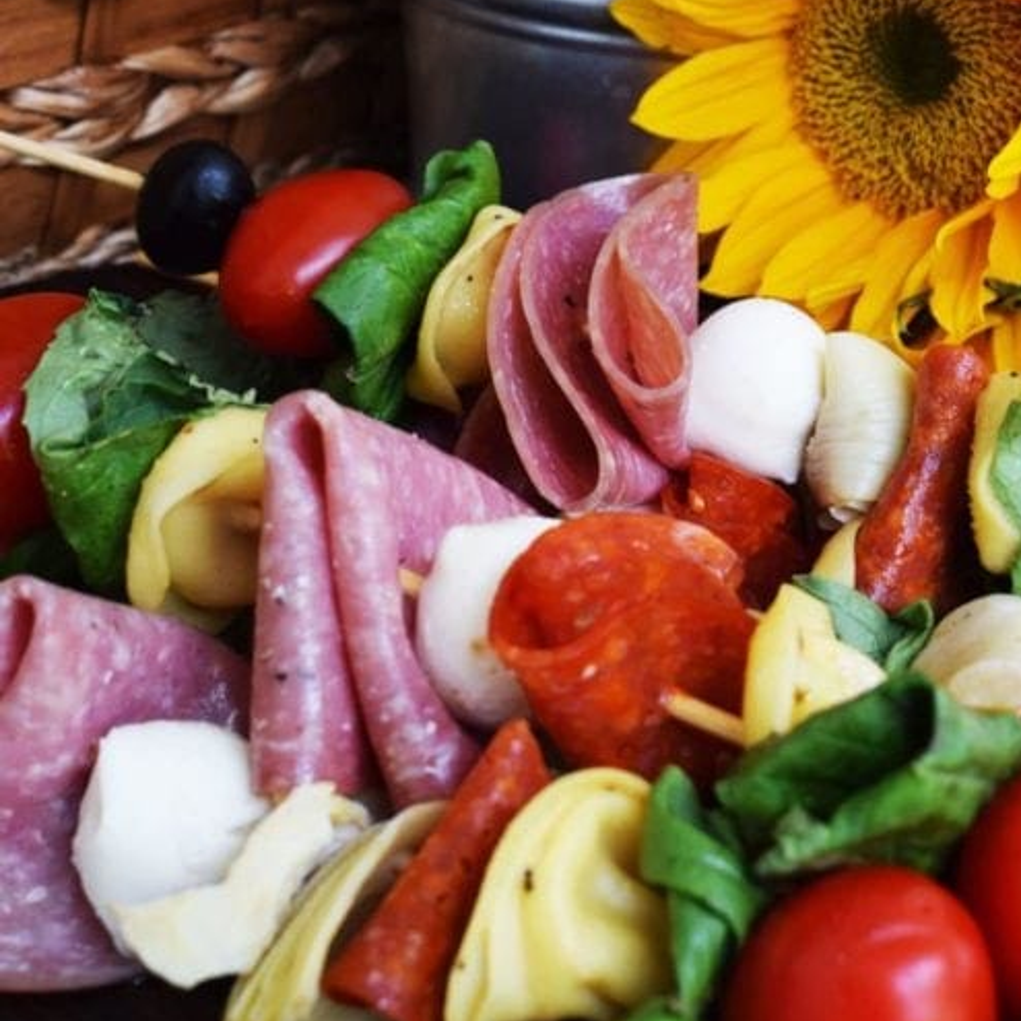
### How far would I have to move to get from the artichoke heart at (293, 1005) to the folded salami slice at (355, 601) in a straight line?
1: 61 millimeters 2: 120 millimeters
1

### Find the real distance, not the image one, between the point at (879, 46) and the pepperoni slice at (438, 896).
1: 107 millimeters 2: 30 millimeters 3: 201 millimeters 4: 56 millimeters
3

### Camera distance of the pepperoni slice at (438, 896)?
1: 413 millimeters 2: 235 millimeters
1

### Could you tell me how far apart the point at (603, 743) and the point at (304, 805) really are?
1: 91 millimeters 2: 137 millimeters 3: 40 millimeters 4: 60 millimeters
3

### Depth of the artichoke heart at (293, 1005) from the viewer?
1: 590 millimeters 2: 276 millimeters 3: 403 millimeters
3

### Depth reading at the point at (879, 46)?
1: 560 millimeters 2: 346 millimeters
1

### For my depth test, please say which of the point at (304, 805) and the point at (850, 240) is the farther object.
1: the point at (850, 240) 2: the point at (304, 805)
1

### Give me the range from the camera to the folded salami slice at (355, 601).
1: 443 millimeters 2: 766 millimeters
1

